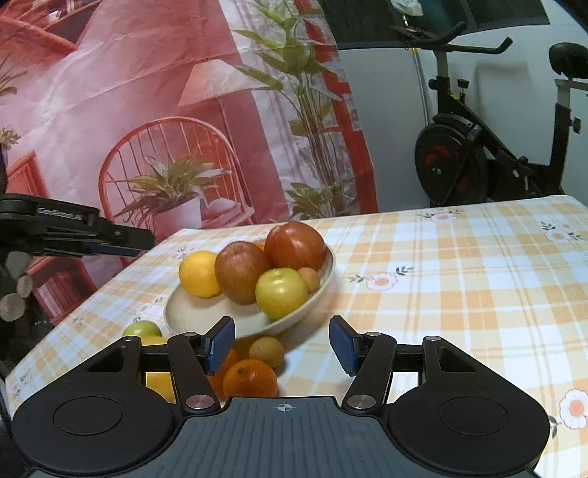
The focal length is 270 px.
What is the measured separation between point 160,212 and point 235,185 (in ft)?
0.768

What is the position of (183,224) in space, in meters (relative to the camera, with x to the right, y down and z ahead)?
(-0.275, -0.093, 0.738)

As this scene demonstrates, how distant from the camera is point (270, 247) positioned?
0.292m

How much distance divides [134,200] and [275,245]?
556mm

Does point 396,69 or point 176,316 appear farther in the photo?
point 396,69

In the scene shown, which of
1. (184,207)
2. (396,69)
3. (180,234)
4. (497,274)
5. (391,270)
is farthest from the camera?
(396,69)

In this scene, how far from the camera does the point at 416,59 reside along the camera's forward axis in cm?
112.8

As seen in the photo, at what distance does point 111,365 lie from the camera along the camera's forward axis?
0.072 m

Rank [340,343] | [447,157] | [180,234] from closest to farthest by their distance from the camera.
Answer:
[340,343] → [180,234] → [447,157]

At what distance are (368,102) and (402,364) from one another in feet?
4.886

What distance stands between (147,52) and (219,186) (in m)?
0.470

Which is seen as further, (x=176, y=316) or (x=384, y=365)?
(x=176, y=316)

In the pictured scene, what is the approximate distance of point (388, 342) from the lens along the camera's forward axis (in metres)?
0.090

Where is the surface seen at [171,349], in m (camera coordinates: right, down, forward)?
(-0.037, 0.031, 0.084)

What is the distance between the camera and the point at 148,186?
2.174 feet

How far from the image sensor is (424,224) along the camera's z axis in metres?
0.334

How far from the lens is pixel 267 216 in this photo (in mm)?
860

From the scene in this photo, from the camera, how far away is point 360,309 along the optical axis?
0.234m

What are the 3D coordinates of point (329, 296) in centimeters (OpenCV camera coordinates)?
(4.7, 3.9, 26.6)

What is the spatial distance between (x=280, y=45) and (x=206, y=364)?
0.939 metres

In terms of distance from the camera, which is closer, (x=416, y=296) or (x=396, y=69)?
(x=416, y=296)

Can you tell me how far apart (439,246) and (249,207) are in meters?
0.631

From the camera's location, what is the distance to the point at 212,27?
0.583 metres
